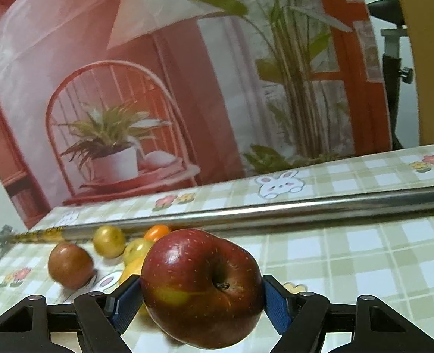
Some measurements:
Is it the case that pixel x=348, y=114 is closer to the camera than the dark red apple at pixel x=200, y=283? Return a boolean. false
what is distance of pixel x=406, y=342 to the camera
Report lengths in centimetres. 5.2 cm
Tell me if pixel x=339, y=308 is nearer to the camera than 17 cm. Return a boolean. true
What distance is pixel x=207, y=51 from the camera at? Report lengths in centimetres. 58.5 cm
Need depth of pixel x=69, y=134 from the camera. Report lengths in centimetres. 70.7 cm
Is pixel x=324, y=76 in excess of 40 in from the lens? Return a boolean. false
